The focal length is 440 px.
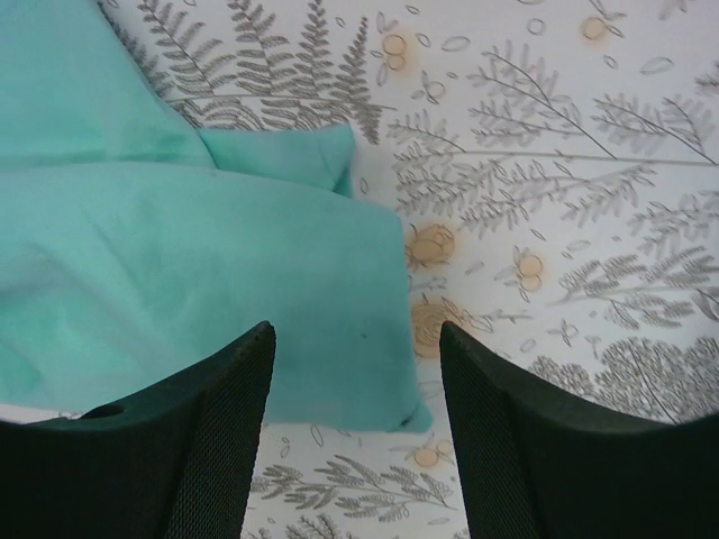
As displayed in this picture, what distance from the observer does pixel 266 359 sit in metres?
0.14

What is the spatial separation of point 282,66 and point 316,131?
3.0 centimetres

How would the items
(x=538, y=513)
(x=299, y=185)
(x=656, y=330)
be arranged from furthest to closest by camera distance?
1. (x=656, y=330)
2. (x=299, y=185)
3. (x=538, y=513)

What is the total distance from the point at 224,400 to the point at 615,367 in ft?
0.60

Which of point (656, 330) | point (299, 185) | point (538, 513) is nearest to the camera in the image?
point (538, 513)

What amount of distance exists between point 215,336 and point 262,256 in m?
0.04

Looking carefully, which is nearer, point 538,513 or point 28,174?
point 538,513

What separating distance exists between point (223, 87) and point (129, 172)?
5.2cm

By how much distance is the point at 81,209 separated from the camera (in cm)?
17.3

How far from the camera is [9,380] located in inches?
8.19

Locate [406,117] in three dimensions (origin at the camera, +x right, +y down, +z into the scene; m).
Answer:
(0.019, -0.065, 0.183)

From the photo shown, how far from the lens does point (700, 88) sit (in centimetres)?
17.4

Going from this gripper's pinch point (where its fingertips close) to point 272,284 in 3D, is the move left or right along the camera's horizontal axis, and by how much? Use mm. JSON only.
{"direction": "left", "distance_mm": 34}

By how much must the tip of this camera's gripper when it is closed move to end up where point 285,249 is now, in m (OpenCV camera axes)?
(-0.028, -0.029, 0.028)

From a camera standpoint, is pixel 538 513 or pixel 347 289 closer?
pixel 538 513

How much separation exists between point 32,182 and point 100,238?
0.119ft

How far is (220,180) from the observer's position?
0.17m

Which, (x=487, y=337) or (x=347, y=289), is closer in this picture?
(x=347, y=289)

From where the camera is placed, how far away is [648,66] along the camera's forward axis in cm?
17.4

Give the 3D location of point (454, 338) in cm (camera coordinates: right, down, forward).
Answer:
(2.7, 1.8, 12.5)

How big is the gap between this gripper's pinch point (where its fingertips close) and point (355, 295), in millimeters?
35

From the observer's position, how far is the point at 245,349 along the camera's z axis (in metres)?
0.11

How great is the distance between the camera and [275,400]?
0.20 m

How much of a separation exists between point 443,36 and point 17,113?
0.605ft

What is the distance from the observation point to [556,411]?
0.245 feet

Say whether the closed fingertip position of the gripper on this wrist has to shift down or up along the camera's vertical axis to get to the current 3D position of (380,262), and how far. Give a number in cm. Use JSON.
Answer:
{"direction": "up", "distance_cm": 2.4}

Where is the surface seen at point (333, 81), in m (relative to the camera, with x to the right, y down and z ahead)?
(-0.011, -0.080, 0.182)
